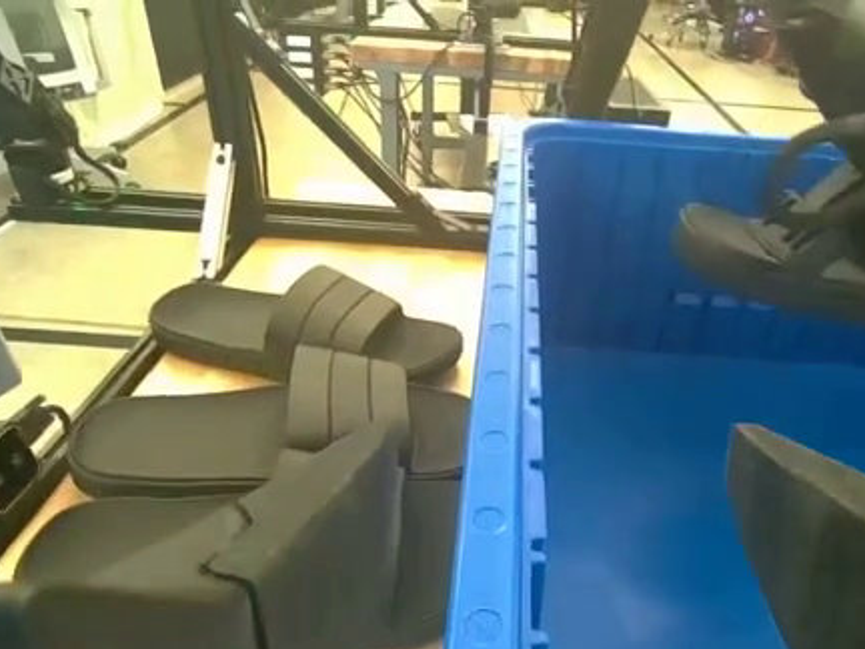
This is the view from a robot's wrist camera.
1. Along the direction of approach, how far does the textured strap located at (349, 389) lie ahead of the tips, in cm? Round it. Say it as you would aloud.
Thirty-one centimetres.
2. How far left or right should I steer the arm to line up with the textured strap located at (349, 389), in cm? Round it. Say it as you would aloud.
Eleven centimetres left.
